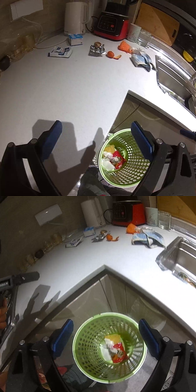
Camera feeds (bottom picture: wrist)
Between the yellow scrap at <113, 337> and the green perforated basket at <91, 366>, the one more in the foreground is the green perforated basket.
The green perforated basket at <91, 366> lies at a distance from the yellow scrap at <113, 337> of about 24.2 cm.
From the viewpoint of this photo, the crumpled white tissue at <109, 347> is 45.2 cm away.
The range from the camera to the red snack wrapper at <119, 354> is 43.4 cm.
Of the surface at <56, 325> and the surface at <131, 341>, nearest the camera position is the surface at <56, 325>.
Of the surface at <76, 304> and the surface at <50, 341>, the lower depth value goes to the surface at <50, 341>.
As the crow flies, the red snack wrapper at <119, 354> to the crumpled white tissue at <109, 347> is 7.6 cm.
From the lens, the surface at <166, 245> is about 25.9 cm away.
